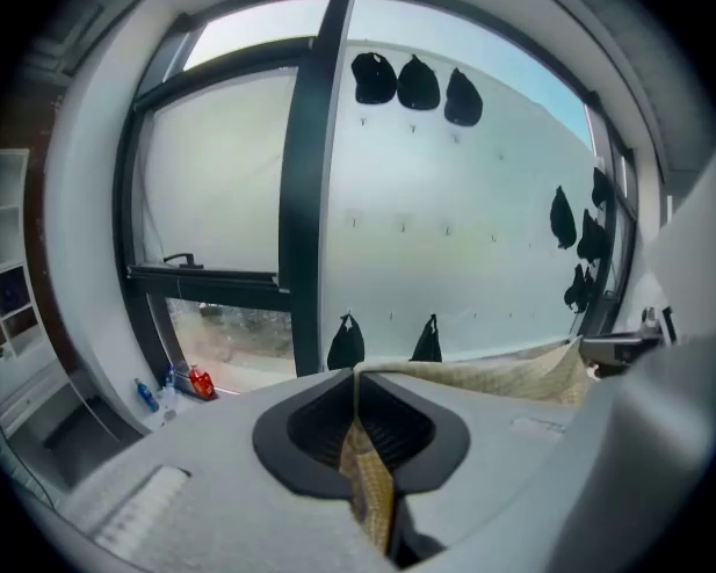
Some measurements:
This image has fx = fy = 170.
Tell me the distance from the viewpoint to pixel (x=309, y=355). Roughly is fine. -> 20 inches
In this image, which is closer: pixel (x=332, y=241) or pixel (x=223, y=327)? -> pixel (x=332, y=241)
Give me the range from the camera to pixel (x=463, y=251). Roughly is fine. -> 21 inches
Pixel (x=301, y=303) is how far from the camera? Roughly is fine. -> 18 inches
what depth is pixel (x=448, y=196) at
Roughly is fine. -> 19 inches
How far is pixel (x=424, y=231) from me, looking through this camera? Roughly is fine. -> 20 inches
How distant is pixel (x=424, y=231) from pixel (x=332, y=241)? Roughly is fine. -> 11 inches
